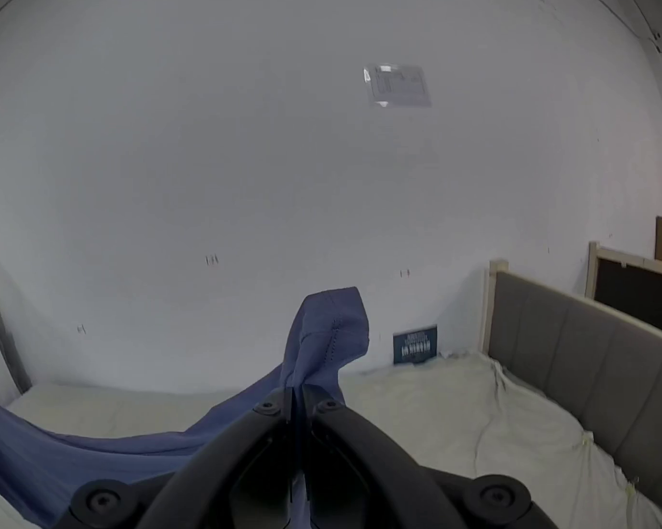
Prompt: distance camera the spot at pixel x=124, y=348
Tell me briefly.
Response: The camera is 79.1 centimetres from the spot at pixel x=124, y=348.

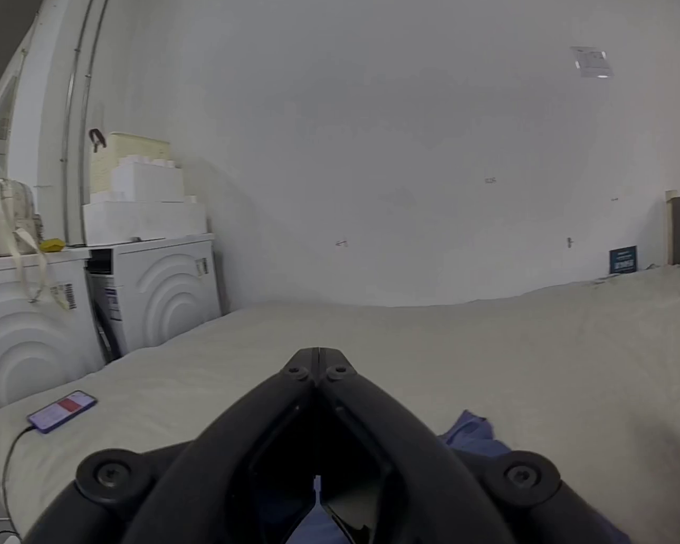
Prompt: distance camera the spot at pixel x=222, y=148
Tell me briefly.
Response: The camera is 134.3 centimetres from the spot at pixel x=222, y=148.

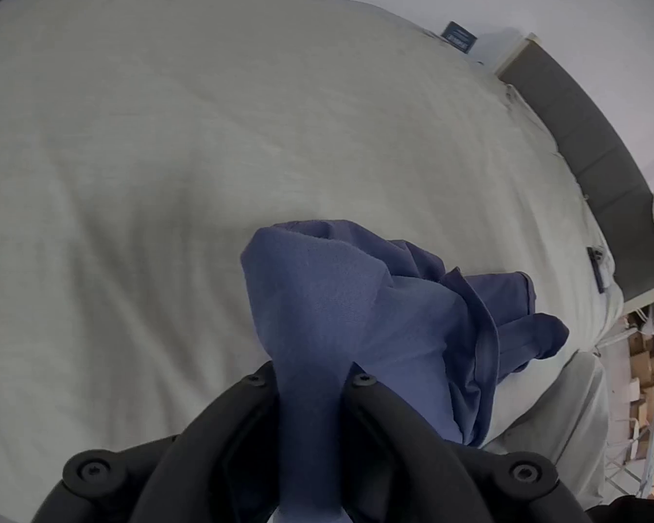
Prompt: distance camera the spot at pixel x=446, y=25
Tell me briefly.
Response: The camera is 81.0 centimetres from the spot at pixel x=446, y=25.

